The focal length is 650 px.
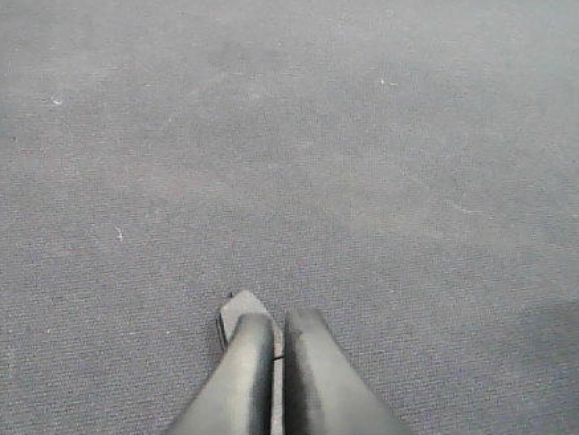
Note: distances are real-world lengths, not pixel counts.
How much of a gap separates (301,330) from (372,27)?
57.5 cm

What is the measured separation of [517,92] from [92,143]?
0.38m

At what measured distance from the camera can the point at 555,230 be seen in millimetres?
494

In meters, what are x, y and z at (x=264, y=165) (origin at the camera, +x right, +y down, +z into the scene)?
(-0.019, -0.040, 0.491)

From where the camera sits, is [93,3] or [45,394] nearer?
[45,394]

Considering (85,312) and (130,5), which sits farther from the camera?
(130,5)

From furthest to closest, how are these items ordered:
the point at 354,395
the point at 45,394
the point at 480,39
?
1. the point at 480,39
2. the point at 45,394
3. the point at 354,395

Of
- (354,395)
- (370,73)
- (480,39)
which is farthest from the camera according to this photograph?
(480,39)

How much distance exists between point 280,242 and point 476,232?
14.6 centimetres

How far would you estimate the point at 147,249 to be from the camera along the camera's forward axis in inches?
16.72

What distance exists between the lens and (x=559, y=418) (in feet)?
1.30

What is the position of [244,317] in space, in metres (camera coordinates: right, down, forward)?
(-0.008, 0.017, 0.111)

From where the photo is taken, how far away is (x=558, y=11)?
0.72 meters

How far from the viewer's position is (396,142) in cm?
53.2

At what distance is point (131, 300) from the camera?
399 mm

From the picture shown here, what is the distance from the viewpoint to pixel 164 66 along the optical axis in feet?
1.80

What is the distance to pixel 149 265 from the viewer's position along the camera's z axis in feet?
1.37

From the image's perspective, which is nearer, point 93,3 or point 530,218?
point 530,218

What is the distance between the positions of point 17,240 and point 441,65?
0.41 meters

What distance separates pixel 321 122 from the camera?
534mm

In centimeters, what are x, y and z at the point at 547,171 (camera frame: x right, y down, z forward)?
(20.9, -3.7, 53.6)

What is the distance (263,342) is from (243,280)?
1.047 feet

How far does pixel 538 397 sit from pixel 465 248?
111 mm
